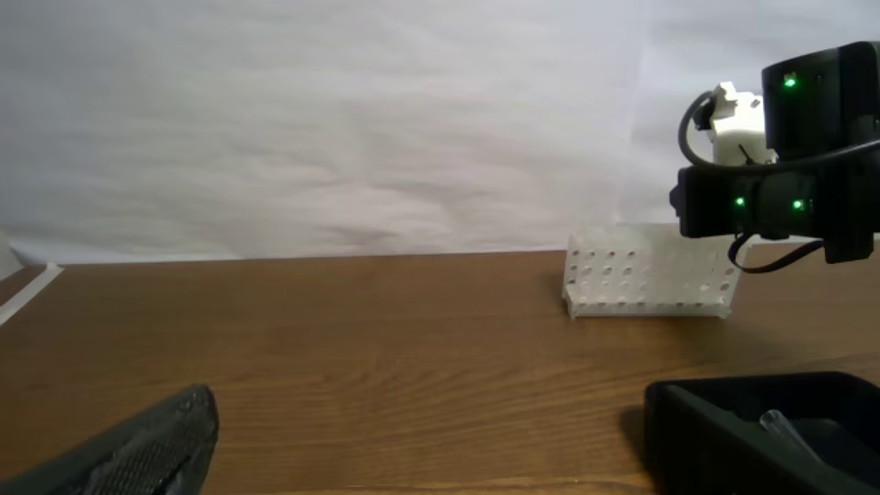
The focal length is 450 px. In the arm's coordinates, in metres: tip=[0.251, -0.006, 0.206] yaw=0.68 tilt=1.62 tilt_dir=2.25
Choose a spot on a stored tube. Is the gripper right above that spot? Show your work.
Stored tube: pixel (777, 422)
Spot straight below the gripper: below the picture
Offset right in the picture ≈ 0.258 m
Offset up in the picture ≈ 0.207 m
Picture right, in the arm's axes = (cos(yaw), sin(yaw)) = (cos(0.68), sin(0.68)) = (0.778, 0.629)
Picture up, in the arm's axes = (-sin(yaw), cos(yaw)) = (-0.629, 0.778)
Move = offset right × picture right + offset up × picture up = 0.258 × (0.778, 0.629) + 0.207 × (-0.629, 0.778) = (0.071, 0.323) m
New position = tip + move = (0.251, -0.006) + (0.071, 0.323) = (0.322, 0.317) m
Distance to move = √(0.071² + 0.323²) = 0.331 m
Lined up (within 0.02 m)? 0.331 ≥ 0.02, so no
